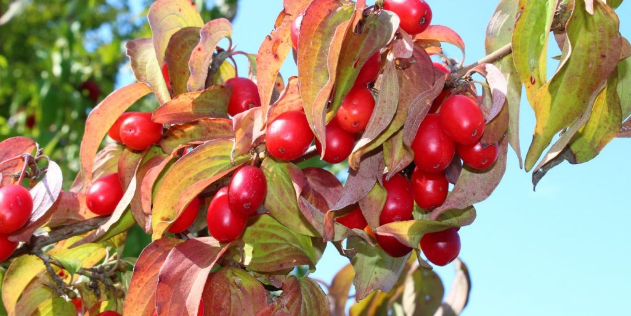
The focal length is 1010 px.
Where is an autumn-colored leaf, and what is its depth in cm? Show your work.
Location: (195, 106)
Edges: (153, 117), (232, 94)
Size in the image = sqrt((232 - 153)**2 + (117 - 94)**2) = 82 px
Physical size ~ 2.6 cm
Depth = focal length * physical size / size in the image = 1010 * 2.6 / 82 = 32.0 cm
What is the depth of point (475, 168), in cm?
28.5
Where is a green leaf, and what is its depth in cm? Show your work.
Location: (274, 246)
Edges: (241, 238), (316, 256)
Size in the image = sqrt((316 - 241)**2 + (256 - 238)**2) = 77 px
Physical size ~ 2.3 cm
Depth = focal length * physical size / size in the image = 1010 * 2.3 / 77 = 30.2 cm
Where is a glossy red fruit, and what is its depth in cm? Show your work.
Location: (432, 145)
Edges: (430, 113), (435, 172)
Size in the image = sqrt((435 - 430)**2 + (172 - 113)**2) = 59 px
Physical size ~ 1.6 cm
Depth = focal length * physical size / size in the image = 1010 * 1.6 / 59 = 27.4 cm
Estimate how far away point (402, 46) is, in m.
0.278
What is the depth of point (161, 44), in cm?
33.9
